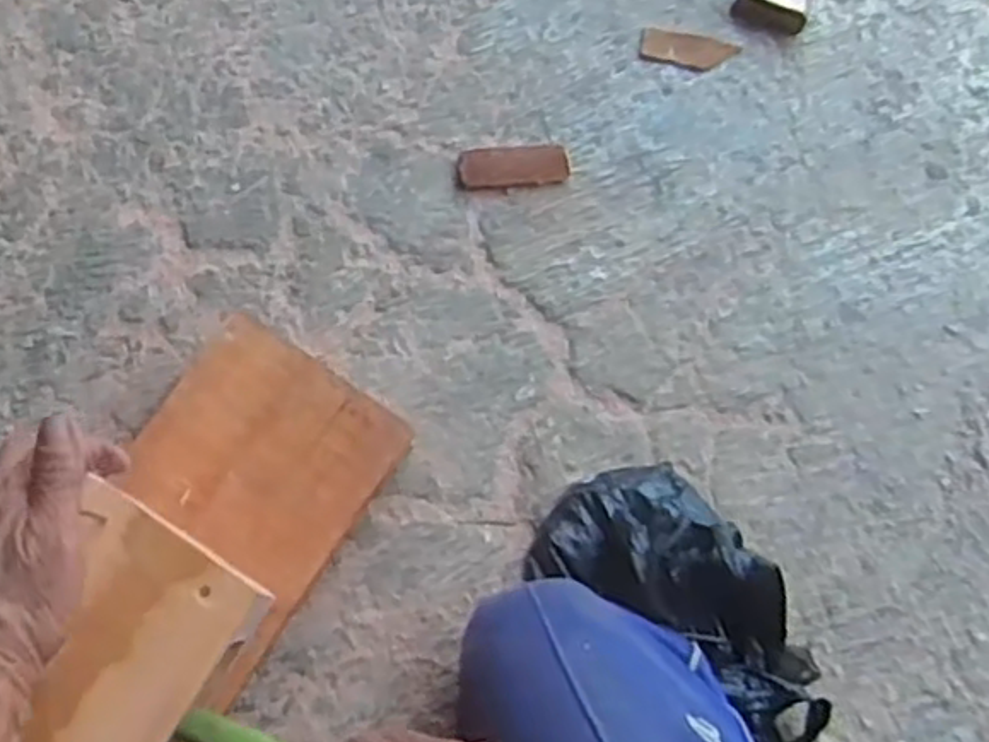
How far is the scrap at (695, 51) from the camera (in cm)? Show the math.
Endpoints: (640, 35), (735, 56)
Actual size ≈ 8.2 cm
Size in the image = sqrt((735 - 640)^2 + (56 - 35)^2) = 97 px
Focal length ≈ 1020 px
Distance from the camera = focal length * actual size / size in the image = 1020 * 8.2 / 97 = 86.2 cm
